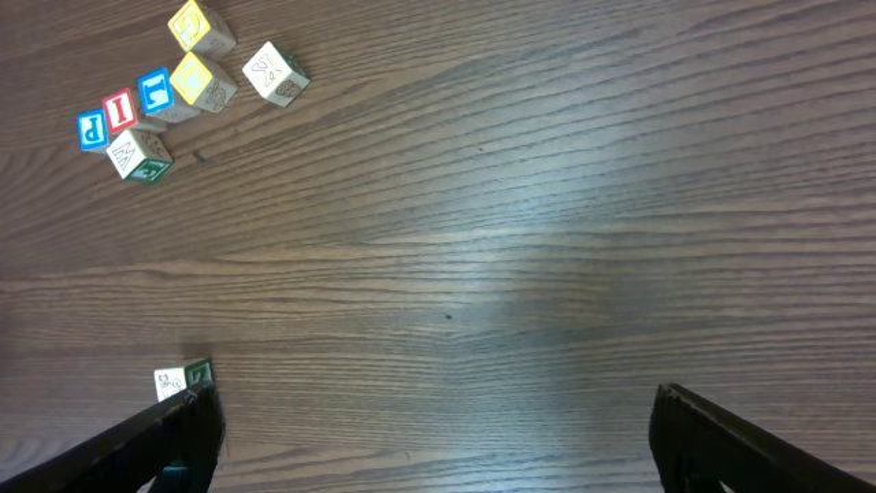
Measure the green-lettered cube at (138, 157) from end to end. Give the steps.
True size ~ 4.2 cm
Opposite edges: (121, 175), (157, 139)
Size in the image = sqrt((157 - 121)**2 + (175 - 139)**2) = 51 px
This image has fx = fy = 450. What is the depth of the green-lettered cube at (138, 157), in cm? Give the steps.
Depth = focal length * true size / size in the image = 450 * 4.2 / 51 = 37.1 cm
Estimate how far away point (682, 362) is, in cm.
28.6
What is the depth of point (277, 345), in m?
0.365
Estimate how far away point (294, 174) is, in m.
0.352
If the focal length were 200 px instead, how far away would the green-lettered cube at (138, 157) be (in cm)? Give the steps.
Depth = focal length * true size / size in the image = 200 * 4.2 / 51 = 16.5 cm
